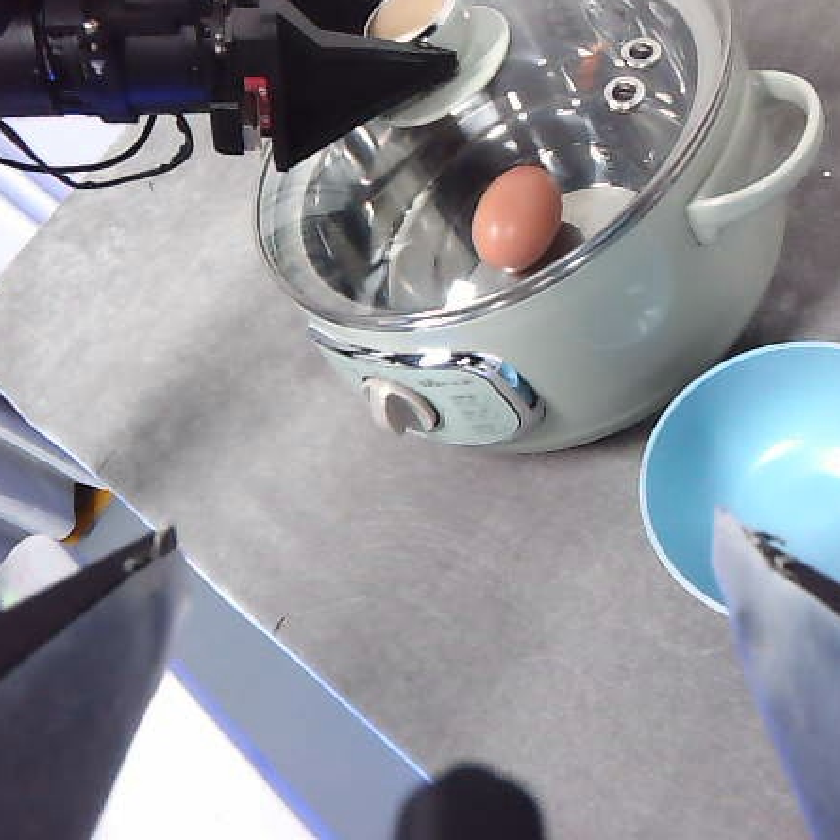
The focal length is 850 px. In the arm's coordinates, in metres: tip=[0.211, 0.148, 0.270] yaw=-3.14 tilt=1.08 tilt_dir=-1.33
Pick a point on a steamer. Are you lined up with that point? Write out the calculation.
Steamer: pixel (629, 350)
Spot straight below the gripper: (727, 839)
Offset right in the image ≈ 0.005 m (as if seen from straight overhead; perspective puts the point's pixel left of the landing spot)
Offset up in the image ≈ 0.169 m
Image right, in the arm's axes = (cos(yaw), sin(yaw)) = (cos(-3.14), sin(-3.14)) = (-1.000, -0.002)
Image up, in the arm's axes = (-sin(yaw), cos(yaw)) = (0.002, -1.000)
Move = offset right × image right + offset up × image up = 0.005 × (-1.000, -0.002) + 0.169 × (0.002, -1.000) = (-0.005, -0.169) m
New position = tip + move = (0.211, 0.148) + (-0.005, -0.169) = (0.206, -0.021) m
Length of the move = √((-0.005)² + (-0.169)²) = 0.169 m
Lined up (within 0.02 m)? 0.169 ≥ 0.02, so no
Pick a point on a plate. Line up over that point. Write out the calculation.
Plate: pixel (810, 453)
Spot straight below the gripper: (727, 839)
Offset right in the image ≈ 0.065 m
Offset up in the image ≈ 0.140 m
Image right, in the arm's axes = (cos(yaw), sin(yaw)) = (cos(-3.14), sin(-3.14)) = (-1.000, -0.002)
Image up, in the arm's axes = (-sin(yaw), cos(yaw)) = (0.002, -1.000)
Move = offset right × image right + offset up × image up = 0.065 × (-1.000, -0.002) + 0.140 × (0.002, -1.000) = (-0.065, -0.140) m
New position = tip + move = (0.211, 0.148) + (-0.065, -0.140) = (0.146, 0.008) m
Length of the move = √((-0.065)² + (-0.140)²) = 0.154 m
Already lined up (within 0.02 m)? 0.154 ≥ 0.02, so no
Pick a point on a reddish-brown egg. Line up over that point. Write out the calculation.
Reddish-brown egg: pixel (518, 218)
Spot straight below the gripper: (727, 839)
Offset right in the image ≈ -0.038 m
Offset up in the image ≈ 0.260 m
Image right, in the arm's axes = (cos(yaw), sin(yaw)) = (cos(-3.14), sin(-3.14)) = (-1.000, -0.002)
Image up, in the arm's axes = (-sin(yaw), cos(yaw)) = (0.002, -1.000)
Move = offset right × image right + offset up × image up = -0.038 × (-1.000, -0.002) + 0.260 × (0.002, -1.000) = (0.039, -0.260) m
New position = tip + move = (0.211, 0.148) + (0.039, -0.260) = (0.250, -0.112) m
Length of the move = √(0.039² + (-0.260)²) = 0.263 m
Already lined up (within 0.02 m)? 0.263 ≥ 0.02, so no
